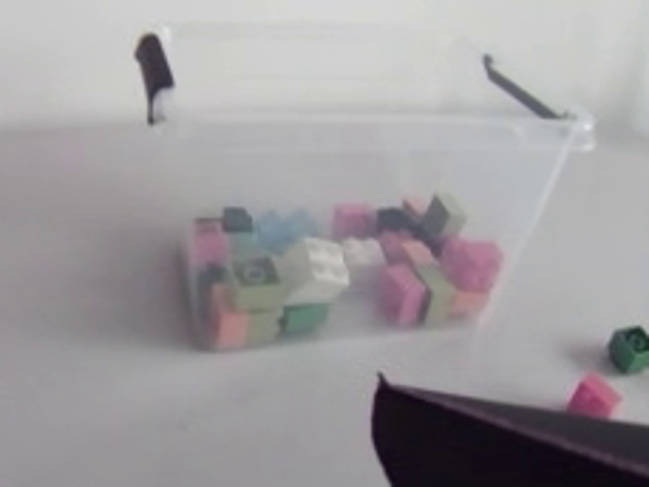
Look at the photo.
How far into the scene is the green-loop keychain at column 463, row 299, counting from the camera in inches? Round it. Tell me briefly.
I can't spot any green-loop keychain.
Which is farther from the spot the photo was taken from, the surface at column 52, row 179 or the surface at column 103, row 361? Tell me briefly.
I'd go with the surface at column 52, row 179.
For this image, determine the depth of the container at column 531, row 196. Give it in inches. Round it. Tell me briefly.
It's about 17 in away.
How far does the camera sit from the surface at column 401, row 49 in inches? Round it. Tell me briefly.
20 in from the camera.
